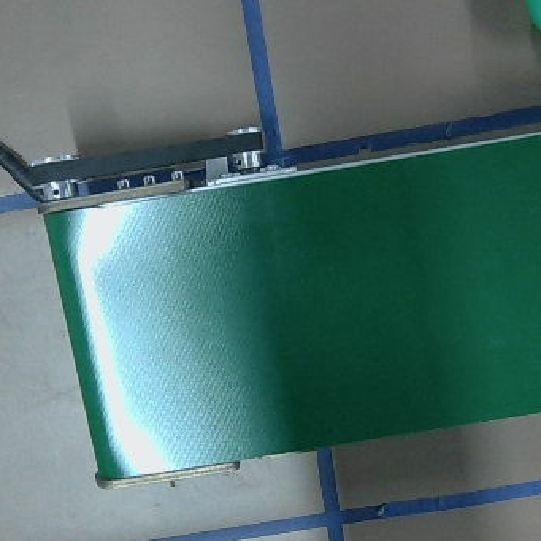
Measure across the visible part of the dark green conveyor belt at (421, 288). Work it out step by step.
Real size: about 14.5 cm
Edges: (401, 160), (444, 426)
Apparent size = sqrt((444 - 401)^2 + (426 - 160)^2) = 269 px
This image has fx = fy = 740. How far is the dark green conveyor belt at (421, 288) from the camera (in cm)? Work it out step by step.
Depth = focal length * real size / apparent size = 740 * 14.5 / 269 = 39.9 cm
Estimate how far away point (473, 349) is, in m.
0.39
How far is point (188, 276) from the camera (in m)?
0.39
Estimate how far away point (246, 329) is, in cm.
39.2
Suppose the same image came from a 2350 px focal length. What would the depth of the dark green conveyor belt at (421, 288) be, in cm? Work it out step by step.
Depth = focal length * real size / apparent size = 2350 * 14.5 / 269 = 126.7 cm
